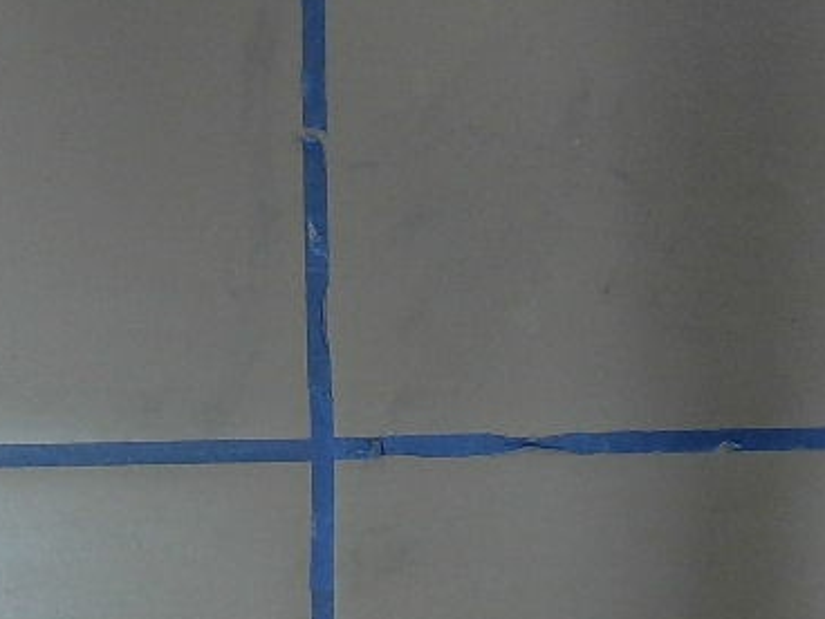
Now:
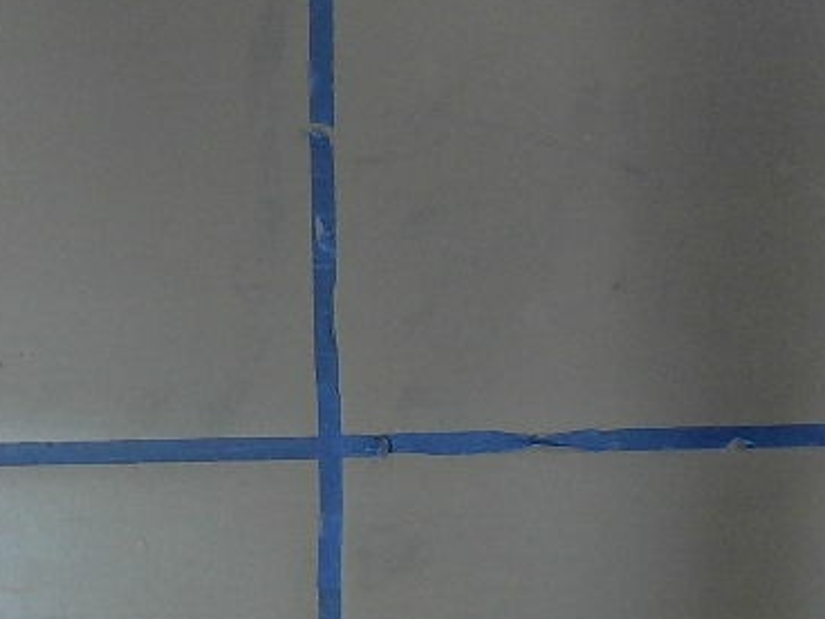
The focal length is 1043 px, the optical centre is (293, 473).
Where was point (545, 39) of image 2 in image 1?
[536, 45]
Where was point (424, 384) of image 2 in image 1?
[416, 387]
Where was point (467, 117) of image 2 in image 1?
[459, 123]
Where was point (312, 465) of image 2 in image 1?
[305, 467]
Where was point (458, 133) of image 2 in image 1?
[450, 138]
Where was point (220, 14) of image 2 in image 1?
[214, 20]
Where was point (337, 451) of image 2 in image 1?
[330, 454]
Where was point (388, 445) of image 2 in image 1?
[381, 447]
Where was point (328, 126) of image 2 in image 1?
[321, 131]
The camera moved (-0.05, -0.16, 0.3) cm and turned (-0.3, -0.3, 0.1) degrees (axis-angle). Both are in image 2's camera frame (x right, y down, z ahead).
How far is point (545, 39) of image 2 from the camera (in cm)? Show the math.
Same point in image 1: (536, 45)
Lens distortion: small
Without the rotation = (536, 45) rotated by (0.3, 0.3, -0.1) degrees = (542, 38)
Shift in x = 542 - 545 = -3 px, too small to triangulate
Depth: about 43.1 cm
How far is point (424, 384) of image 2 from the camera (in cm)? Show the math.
Same point in image 1: (416, 387)
Lens distortion: small
Without the rotation = (416, 387) rotated by (0.3, 0.3, -0.1) degrees = (421, 381)
Shift in x = 421 - 424 = -3 px, too small to triangulate
Depth: about 44.8 cm
